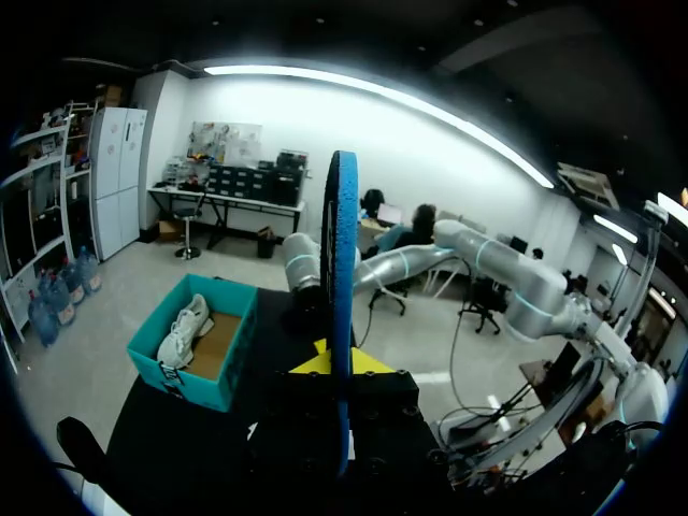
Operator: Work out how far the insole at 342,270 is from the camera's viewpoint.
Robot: The camera is 76 millimeters from the insole at 342,270.
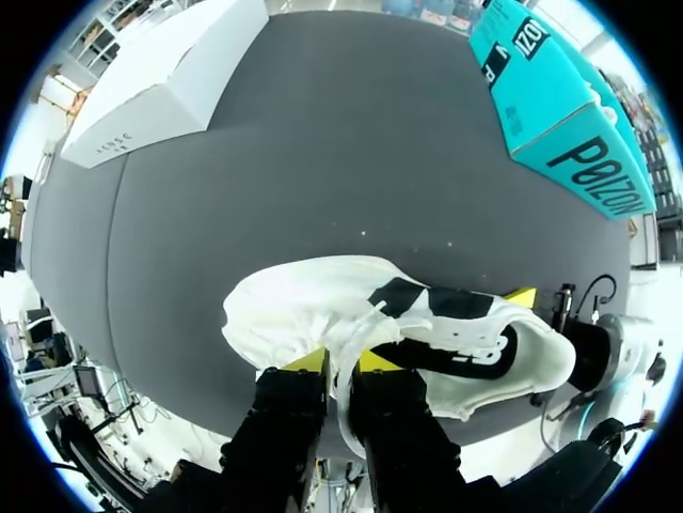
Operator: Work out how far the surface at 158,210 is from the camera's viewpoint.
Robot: The camera is 202 millimeters from the surface at 158,210.
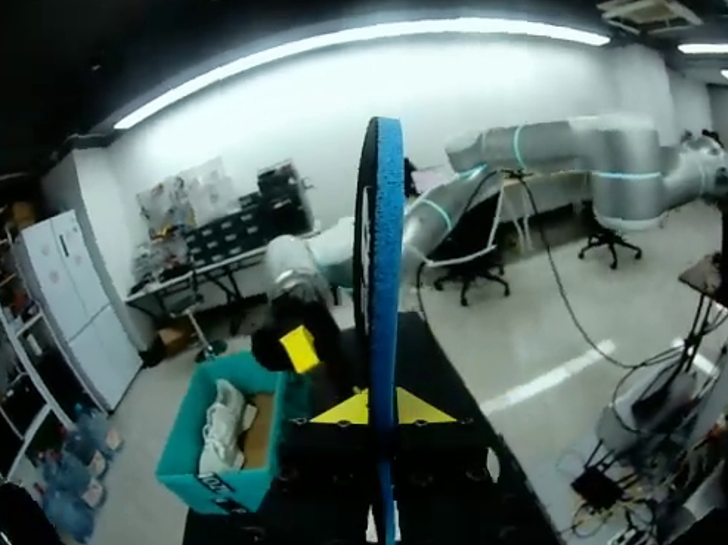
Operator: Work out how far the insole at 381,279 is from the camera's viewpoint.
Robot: The camera is 78 millimeters from the insole at 381,279.
